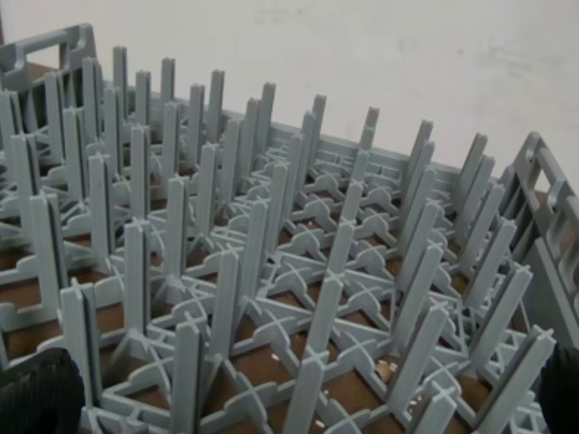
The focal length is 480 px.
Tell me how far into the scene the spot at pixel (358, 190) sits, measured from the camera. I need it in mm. ~387 mm
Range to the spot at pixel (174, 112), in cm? ~42.6 cm
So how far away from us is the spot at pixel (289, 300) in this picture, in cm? ~34.7 cm
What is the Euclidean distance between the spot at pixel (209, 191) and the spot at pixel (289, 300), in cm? ~10.0 cm
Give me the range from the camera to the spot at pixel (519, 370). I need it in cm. ~24.5 cm
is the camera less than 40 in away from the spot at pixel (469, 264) Yes
